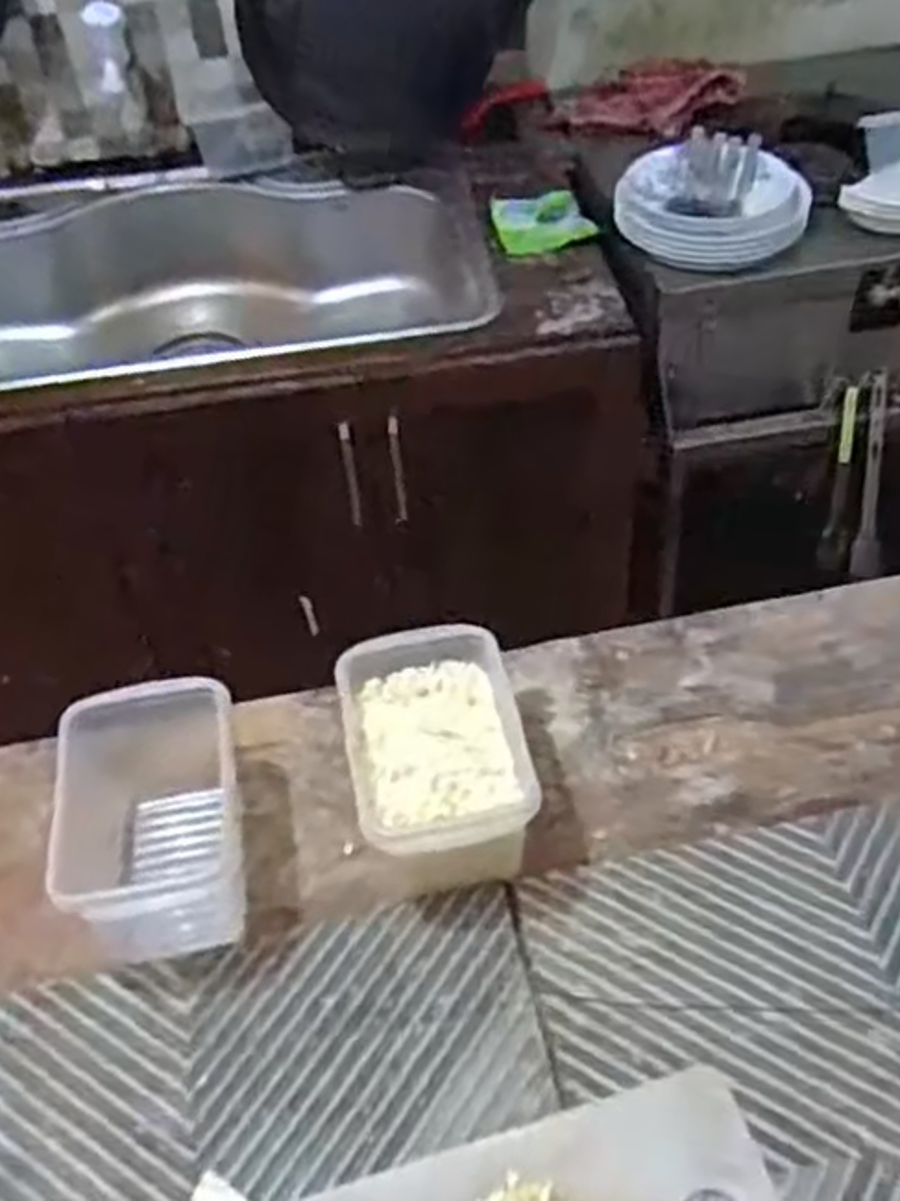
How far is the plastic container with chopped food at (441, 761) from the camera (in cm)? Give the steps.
Edges: (418, 628), (462, 885)
Real size ≈ 16.7 cm
Size in the image = √((462 - 418)² + (885 - 628)²) = 261 px
Focal length ≈ 1160 px
Distance = focal length · real size / size in the image = 1160 · 16.7 / 261 = 74.2 cm
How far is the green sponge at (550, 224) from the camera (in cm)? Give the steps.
Edges: (495, 241), (597, 226)
Real size ≈ 13.1 cm
Size in the image = √((597 - 495)² + (241 - 226)²) = 103 px
Distance = focal length · real size / size in the image = 1160 · 13.1 / 103 = 147.5 cm
